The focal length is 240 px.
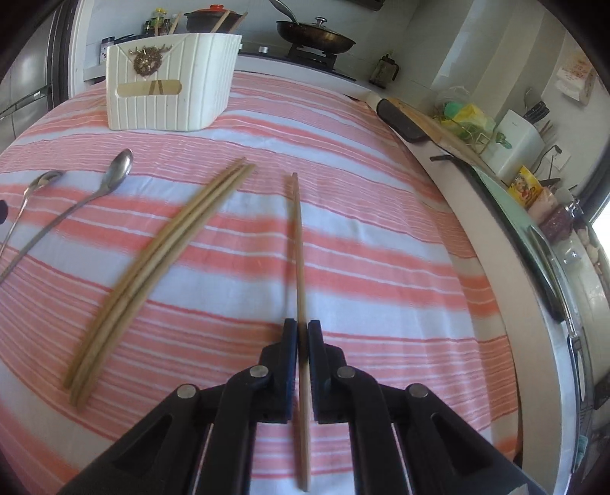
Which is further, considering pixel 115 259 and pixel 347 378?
pixel 115 259

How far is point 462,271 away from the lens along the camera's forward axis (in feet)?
0.688

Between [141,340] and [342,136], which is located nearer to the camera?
[141,340]

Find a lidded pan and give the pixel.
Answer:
(316, 35)

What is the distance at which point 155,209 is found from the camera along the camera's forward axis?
14.7cm

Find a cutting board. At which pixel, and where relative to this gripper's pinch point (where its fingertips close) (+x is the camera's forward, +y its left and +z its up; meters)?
(438, 132), offset (0.199, -0.254, 0.279)

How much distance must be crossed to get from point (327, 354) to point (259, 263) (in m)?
0.080

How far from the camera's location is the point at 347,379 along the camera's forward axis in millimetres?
68

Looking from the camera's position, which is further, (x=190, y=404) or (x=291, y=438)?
(x=291, y=438)

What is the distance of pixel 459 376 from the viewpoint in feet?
0.438

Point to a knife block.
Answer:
(515, 140)

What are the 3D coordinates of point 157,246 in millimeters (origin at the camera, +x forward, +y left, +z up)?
(129, 91, 11)

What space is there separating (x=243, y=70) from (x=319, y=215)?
63.0 centimetres

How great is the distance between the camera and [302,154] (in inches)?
9.73

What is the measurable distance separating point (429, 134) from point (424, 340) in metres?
0.356

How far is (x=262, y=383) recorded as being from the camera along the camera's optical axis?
2.63 inches

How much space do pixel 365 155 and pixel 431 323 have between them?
0.246 meters

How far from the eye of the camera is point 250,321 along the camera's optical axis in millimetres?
123

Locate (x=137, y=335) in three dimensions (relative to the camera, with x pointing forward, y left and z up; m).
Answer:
(0.097, 0.086, -0.038)

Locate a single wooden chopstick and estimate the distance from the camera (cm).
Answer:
[298,244], 16.1 cm

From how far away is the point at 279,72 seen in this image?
509 mm
